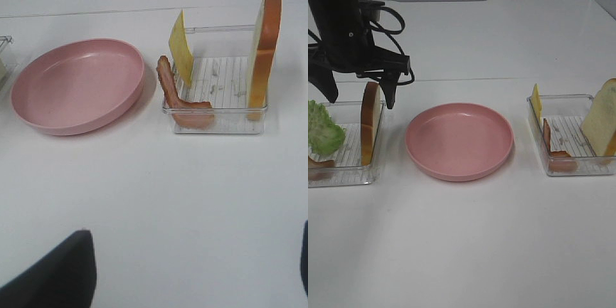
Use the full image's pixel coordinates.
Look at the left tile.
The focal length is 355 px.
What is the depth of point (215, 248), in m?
0.37
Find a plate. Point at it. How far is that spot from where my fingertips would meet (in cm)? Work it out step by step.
Where the fingertips would meet: at (206, 277), depth ≈ 11.6 cm
Plate: at (78, 85), depth ≈ 56.9 cm
Ahead = object depth - fingertip depth = 56.9 - 11.6 = 45.3 cm
Right of the fingertips ≈ -18.4 cm
Down from the fingertips ≈ -15.4 cm
Distance = √(ahead² + right² + down²) = √(45.3² + (-18.4)² + (-15.4)²) = 51.3 cm
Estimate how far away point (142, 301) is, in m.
0.34
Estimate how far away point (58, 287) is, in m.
0.09
